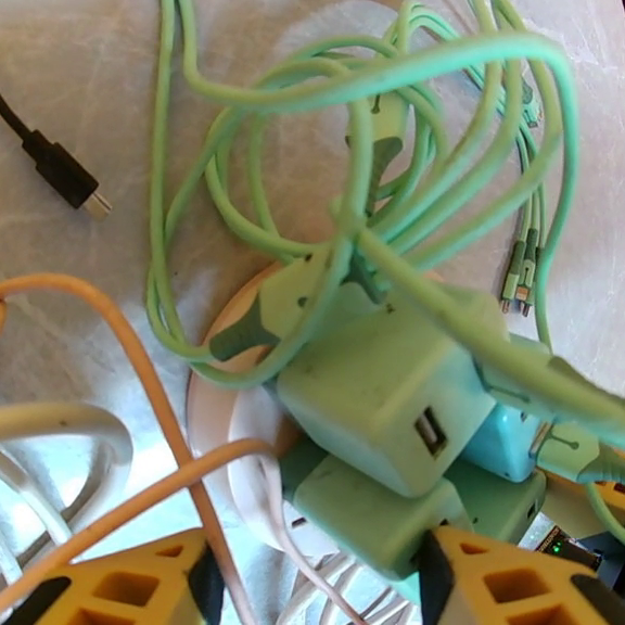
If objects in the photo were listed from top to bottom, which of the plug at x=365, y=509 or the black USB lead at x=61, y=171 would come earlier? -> The black USB lead.
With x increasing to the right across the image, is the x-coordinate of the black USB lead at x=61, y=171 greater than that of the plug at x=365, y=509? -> No.
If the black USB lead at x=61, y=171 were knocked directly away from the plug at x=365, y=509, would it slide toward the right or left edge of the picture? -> Left.
